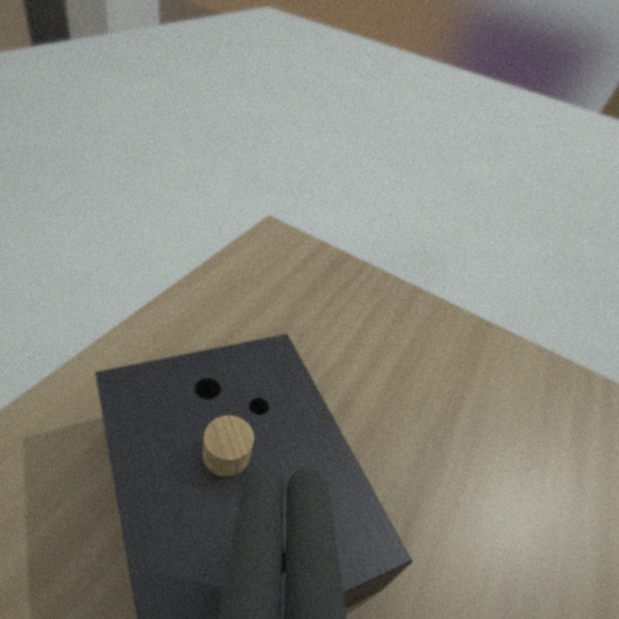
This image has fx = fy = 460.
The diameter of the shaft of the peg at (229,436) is 15 millimeters.
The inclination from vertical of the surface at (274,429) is 90 deg.
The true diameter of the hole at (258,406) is 8 millimeters.
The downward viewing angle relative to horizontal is 42 deg.
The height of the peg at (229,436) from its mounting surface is 11 millimeters.
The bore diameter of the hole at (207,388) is 10 millimeters.
